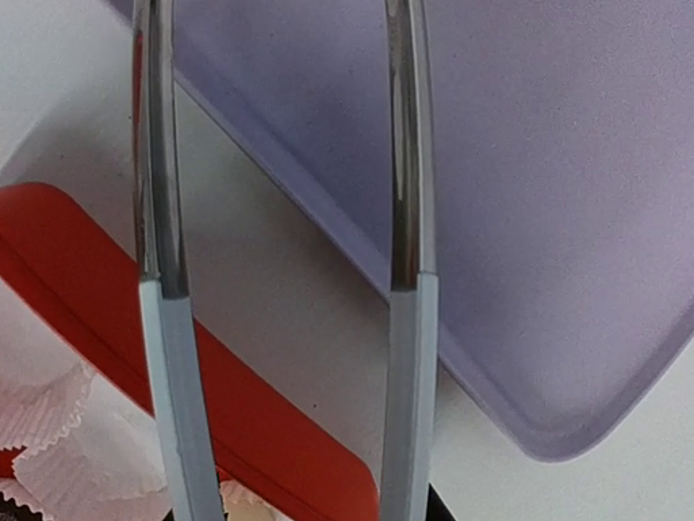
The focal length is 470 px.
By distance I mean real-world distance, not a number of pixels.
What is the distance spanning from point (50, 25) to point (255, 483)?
0.495 ft

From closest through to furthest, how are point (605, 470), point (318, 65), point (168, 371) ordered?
point (168, 371), point (318, 65), point (605, 470)

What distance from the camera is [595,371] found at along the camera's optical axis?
0.596 feet

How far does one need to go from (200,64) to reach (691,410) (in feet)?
0.970

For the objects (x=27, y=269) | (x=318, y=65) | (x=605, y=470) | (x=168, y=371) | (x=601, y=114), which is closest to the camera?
(x=168, y=371)

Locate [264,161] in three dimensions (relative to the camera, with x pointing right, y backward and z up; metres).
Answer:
(-0.024, -0.134, 0.029)

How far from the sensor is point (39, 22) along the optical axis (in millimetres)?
115

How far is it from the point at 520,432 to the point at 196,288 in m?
0.140

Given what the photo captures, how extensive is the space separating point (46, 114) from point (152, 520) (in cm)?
14.8

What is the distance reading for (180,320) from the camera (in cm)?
6.2

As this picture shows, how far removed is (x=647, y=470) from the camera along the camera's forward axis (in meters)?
0.213

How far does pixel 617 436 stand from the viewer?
199 mm

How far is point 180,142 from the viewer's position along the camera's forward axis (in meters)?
0.134

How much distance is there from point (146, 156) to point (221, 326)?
95 mm

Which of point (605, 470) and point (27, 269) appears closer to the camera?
point (27, 269)

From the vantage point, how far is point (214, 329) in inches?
5.87

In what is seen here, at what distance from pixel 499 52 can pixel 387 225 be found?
0.072m

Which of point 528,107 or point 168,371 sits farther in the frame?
point 528,107

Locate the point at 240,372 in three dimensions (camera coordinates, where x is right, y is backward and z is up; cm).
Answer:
(-3.4, -14.5, -3.6)

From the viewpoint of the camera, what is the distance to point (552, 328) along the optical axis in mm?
172

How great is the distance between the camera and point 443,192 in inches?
5.94

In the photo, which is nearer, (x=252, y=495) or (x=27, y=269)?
(x=27, y=269)

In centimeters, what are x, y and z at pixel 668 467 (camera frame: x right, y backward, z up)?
(19.8, -21.8, -12.4)
